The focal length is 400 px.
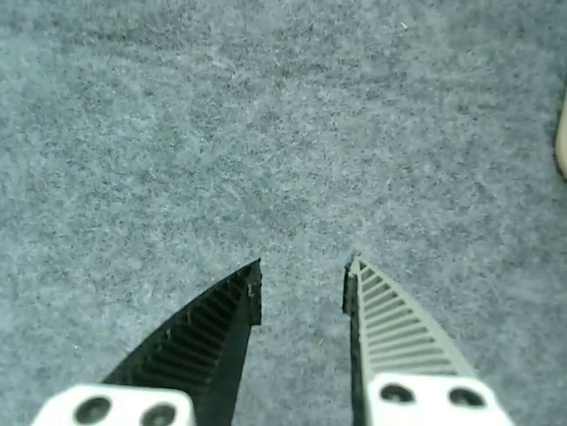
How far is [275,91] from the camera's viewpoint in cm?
14.2

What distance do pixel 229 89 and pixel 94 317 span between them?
0.321 feet

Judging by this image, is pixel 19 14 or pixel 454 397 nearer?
pixel 454 397

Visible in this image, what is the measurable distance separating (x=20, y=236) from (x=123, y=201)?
4.2 cm

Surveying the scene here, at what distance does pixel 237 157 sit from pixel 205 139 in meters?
0.013

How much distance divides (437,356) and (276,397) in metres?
0.081

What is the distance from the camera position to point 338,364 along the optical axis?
0.478 feet

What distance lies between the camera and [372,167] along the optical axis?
0.142 metres

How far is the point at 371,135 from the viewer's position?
0.463 ft

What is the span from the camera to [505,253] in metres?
0.141

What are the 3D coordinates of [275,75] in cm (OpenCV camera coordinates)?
(-0.3, -4.9, 14.2)

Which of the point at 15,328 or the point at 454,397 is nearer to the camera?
the point at 454,397

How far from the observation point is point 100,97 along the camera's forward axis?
14.7cm

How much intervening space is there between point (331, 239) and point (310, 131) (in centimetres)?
3.9

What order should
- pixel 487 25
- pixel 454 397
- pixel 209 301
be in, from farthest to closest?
pixel 487 25, pixel 209 301, pixel 454 397

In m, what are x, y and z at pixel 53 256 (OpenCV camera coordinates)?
(-0.086, 0.016, 0.151)

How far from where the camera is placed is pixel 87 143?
0.148 metres

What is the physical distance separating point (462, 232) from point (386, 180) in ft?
0.106

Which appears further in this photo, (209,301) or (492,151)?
(492,151)

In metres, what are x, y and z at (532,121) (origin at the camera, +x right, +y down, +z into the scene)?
(0.086, -0.032, 0.138)

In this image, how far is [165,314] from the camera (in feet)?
0.488

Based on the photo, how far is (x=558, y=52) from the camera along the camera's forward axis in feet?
0.448

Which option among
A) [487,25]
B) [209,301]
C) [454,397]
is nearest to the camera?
[454,397]
